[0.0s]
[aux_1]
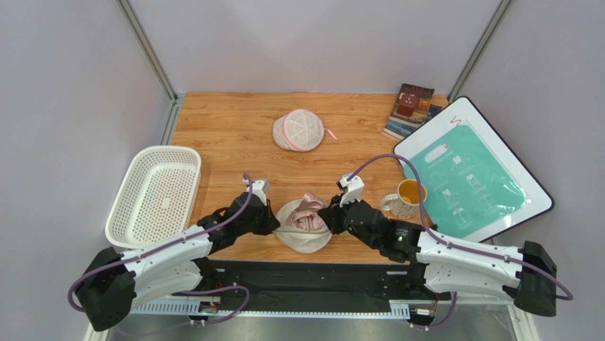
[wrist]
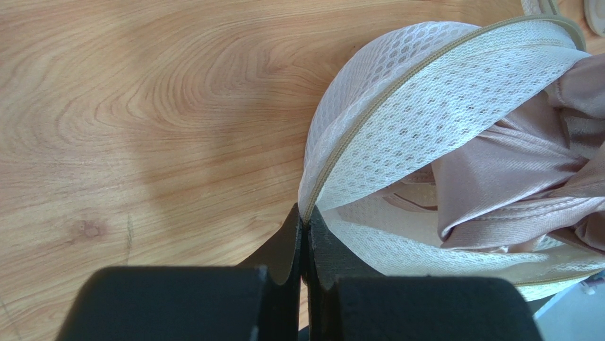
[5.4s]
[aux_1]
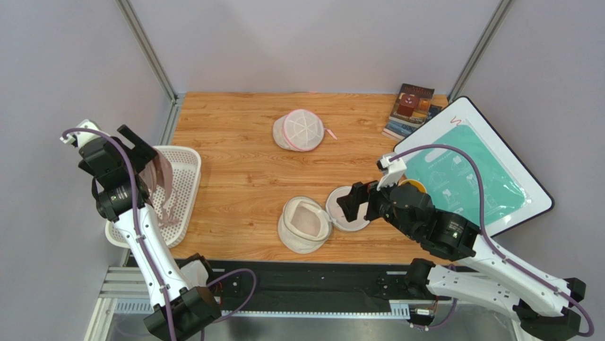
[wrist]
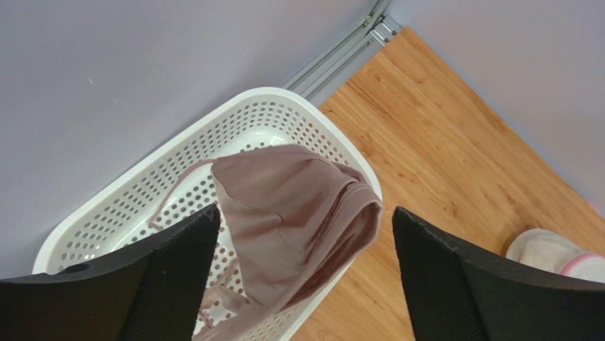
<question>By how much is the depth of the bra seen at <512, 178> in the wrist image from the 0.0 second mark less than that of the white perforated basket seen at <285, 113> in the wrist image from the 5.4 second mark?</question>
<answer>31 cm</answer>
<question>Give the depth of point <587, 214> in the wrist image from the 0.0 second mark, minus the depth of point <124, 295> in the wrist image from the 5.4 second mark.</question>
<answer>5 cm</answer>
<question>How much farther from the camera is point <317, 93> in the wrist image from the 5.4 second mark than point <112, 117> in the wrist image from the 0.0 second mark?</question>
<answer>38 cm</answer>
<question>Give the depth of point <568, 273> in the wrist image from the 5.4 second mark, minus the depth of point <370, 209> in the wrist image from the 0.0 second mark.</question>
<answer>30 cm</answer>
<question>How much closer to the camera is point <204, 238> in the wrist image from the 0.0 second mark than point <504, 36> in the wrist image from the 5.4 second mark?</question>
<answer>34 cm</answer>
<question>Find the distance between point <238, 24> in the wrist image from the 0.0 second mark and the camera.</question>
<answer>16 cm</answer>
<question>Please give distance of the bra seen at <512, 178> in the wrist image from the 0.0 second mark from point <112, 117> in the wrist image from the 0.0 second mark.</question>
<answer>18 cm</answer>
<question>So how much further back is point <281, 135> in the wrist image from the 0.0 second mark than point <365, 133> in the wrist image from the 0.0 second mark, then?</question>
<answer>7 cm</answer>
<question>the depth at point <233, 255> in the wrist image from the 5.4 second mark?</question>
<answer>40 cm</answer>
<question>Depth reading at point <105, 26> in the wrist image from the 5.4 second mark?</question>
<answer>18 cm</answer>
